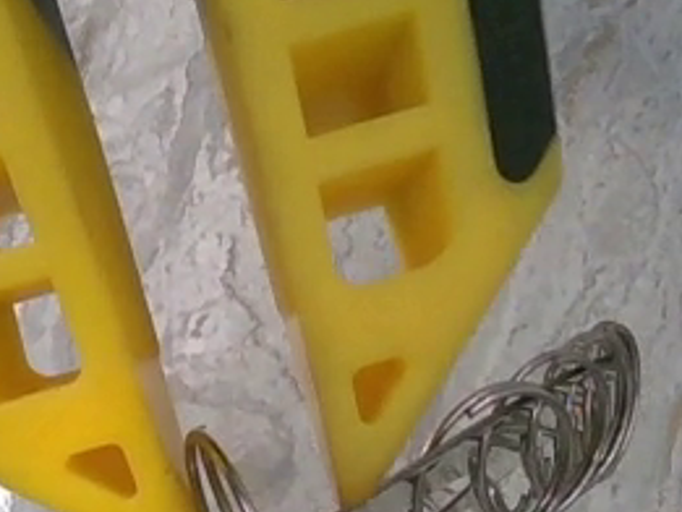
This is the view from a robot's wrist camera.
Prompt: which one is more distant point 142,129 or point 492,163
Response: point 142,129

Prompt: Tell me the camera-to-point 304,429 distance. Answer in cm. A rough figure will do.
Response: 25 centimeters

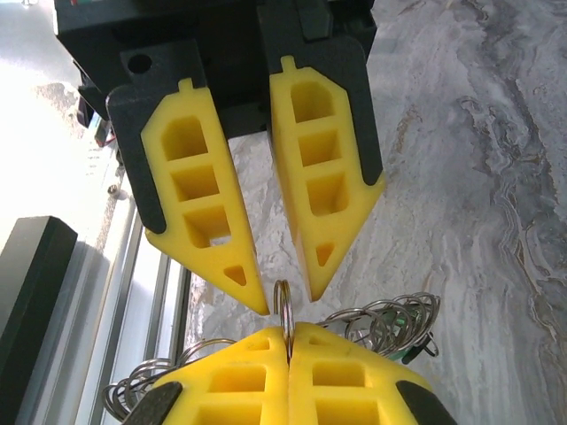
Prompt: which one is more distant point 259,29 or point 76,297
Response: point 76,297

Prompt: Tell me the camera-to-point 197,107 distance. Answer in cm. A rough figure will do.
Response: 9 centimeters

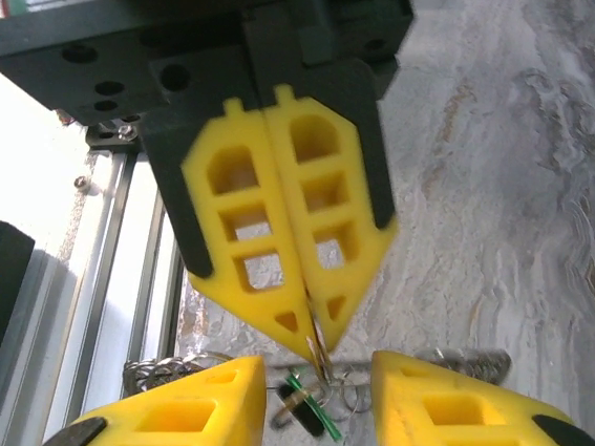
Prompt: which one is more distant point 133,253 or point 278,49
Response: point 133,253

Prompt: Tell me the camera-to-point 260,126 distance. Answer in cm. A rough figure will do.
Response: 9 centimeters

